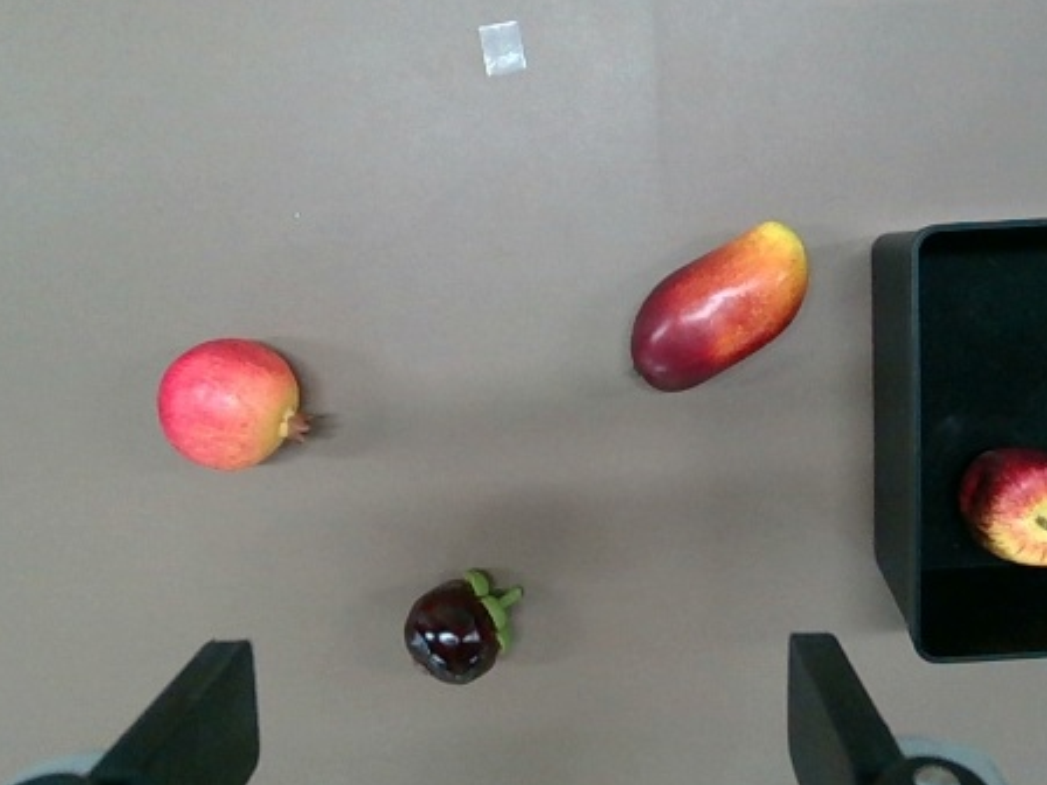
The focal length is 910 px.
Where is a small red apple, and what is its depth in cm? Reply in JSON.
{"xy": [1027, 498], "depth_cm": 51.9}
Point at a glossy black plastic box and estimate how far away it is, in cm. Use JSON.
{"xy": [1010, 323], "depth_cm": 56.4}
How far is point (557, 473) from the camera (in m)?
0.578
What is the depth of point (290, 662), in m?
0.598
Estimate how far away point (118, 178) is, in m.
0.554
